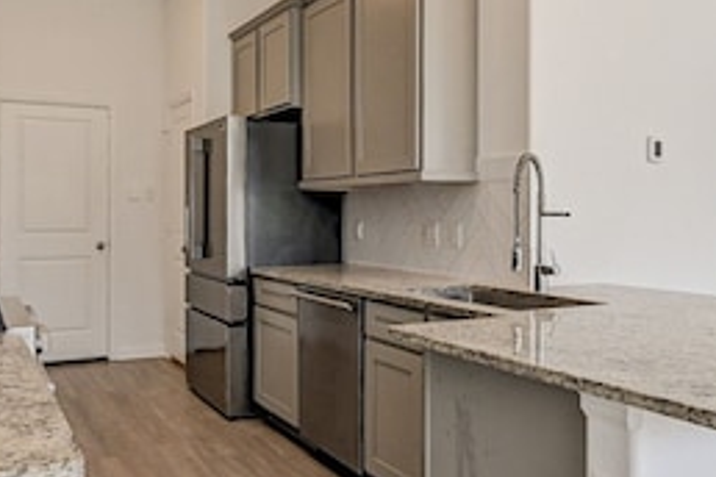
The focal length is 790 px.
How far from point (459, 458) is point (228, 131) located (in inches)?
112

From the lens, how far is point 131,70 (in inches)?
243

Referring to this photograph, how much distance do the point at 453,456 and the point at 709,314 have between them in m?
0.86

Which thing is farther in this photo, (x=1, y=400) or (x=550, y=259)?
(x=550, y=259)

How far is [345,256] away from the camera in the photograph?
4.79 metres

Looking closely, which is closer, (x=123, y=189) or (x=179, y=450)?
(x=179, y=450)

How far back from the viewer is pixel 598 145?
3.55 metres

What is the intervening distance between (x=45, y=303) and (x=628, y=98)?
14.5 ft

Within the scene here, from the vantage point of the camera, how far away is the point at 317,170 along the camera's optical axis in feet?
14.0

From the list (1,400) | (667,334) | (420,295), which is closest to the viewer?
(1,400)

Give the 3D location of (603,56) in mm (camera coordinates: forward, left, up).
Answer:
(3556, -1080, 810)

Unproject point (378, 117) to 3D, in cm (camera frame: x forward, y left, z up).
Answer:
(373, -9, 57)

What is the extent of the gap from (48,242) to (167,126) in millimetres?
1296

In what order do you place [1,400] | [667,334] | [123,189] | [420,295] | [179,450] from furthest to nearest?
[123,189], [179,450], [420,295], [667,334], [1,400]

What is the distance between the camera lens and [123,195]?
6.20 meters

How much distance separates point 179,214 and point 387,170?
275cm

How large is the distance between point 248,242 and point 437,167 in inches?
53.8

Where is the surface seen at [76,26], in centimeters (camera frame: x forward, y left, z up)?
(596, 219, 165)

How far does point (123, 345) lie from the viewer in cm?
616

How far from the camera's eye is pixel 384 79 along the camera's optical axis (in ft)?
12.1

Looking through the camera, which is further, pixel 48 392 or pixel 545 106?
pixel 545 106

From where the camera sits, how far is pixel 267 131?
4.51 m

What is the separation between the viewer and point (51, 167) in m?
5.92
